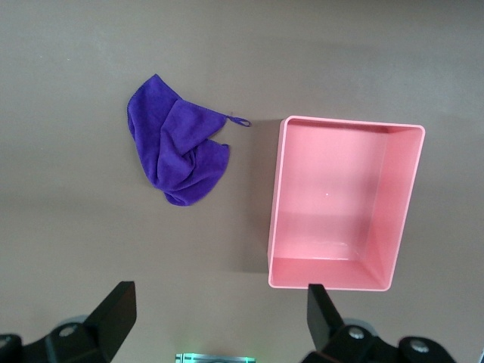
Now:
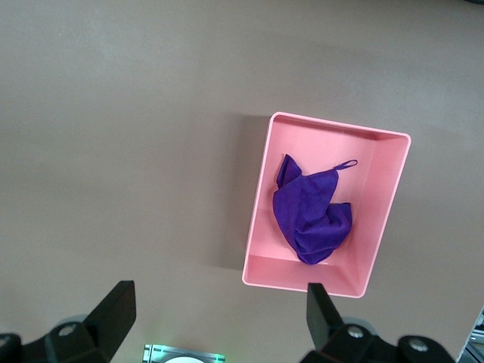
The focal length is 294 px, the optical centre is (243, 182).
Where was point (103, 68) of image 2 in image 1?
[113, 88]
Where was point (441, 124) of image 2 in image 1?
[452, 111]
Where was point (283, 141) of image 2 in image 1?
[297, 143]
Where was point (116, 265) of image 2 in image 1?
[142, 280]
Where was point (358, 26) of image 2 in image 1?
[361, 22]
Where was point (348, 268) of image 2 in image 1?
[371, 262]
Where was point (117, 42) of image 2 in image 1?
[125, 61]
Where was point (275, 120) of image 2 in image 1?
[289, 124]
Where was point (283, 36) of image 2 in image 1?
[288, 39]
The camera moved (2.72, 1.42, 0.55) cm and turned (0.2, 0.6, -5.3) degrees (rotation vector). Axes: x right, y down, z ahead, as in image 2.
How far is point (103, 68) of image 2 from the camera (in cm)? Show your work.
Same point in image 1: (113, 88)
Lens distortion: small
With the camera's turn undone = (113, 88) rotated by (-0.2, -0.6, 5.3) degrees = (119, 77)
Parallax in x = 119 - 103 = 16 px
Pixels from centre = 119 - 243 = -124 px
Depth = (focal length · move right - pixels from centre · move ahead) / parallax = (294 · 2.72 - (-124) · 0.55) / 16 = (799.68 - (-68.2)) / 16 = 867.88 / 16 = 54.2 cm
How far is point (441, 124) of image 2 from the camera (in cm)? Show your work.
Same point in image 1: (452, 111)
Lens distortion: small
With the camera's turn undone = (452, 111) rotated by (-0.2, -0.6, 5.3) degrees = (453, 132)
Parallax in x = 453 - 441 = 12 px
Pixels from centre = 453 - 243 = 210 px
Depth = (focal length · move right - pixels from centre · move ahead) / parallax = (294 · 2.72 - 210 · 0.55) / 12 = (799.68 - 115.5) / 12 = 684.18 / 12 = 57.0 cm
